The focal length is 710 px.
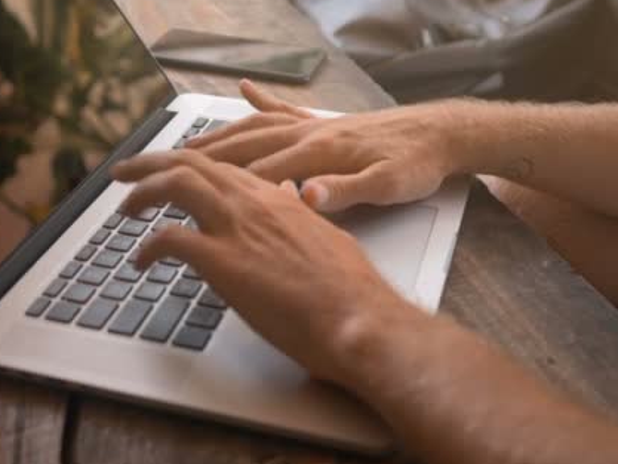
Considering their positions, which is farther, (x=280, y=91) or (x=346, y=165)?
(x=280, y=91)

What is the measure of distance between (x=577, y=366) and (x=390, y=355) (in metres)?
0.17

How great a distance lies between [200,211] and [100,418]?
156 millimetres

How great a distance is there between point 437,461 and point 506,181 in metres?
0.38

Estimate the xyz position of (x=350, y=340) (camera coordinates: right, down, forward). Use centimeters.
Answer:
(3, 7, 44)

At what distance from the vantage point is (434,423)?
0.41 metres

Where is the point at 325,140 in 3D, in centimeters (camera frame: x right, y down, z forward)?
(1, -8, 63)

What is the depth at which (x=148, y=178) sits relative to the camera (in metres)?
0.52

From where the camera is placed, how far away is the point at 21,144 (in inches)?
24.0

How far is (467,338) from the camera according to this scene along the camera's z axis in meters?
0.45

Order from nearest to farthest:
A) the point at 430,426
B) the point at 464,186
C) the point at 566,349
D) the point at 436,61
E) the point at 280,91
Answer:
1. the point at 430,426
2. the point at 566,349
3. the point at 464,186
4. the point at 280,91
5. the point at 436,61

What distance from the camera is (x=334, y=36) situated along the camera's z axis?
136 centimetres

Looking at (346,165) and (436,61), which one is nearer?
(346,165)

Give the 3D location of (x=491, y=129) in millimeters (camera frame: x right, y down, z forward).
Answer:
(172, -96, 671)

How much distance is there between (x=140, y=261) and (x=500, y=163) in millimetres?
347

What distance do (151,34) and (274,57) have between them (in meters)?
0.18

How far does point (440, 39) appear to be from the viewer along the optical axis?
4.80ft

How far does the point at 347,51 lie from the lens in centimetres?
133

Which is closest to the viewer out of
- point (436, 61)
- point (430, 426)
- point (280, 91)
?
point (430, 426)

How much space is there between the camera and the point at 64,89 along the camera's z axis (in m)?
0.67

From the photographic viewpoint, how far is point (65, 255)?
22.3 inches

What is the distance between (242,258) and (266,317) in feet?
0.15

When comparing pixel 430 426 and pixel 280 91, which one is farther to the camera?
pixel 280 91
